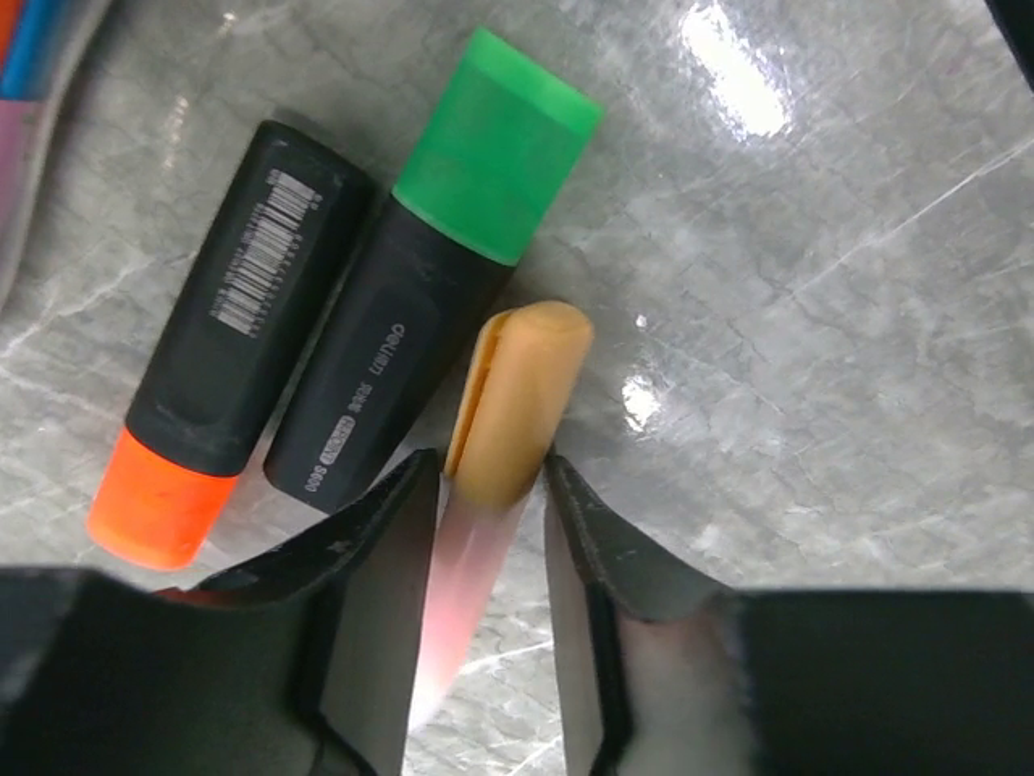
| depth to the tan pen located at (519, 382) | 12.4 cm |
| the orange-capped marker located at (220, 388) span across | 2.6 cm |
| the green-capped marker located at (438, 277) depth value | 11.8 cm |
| distance between the orange-capped marker located at (220, 388) and the green-capped marker located at (438, 277) | 5.2 cm |
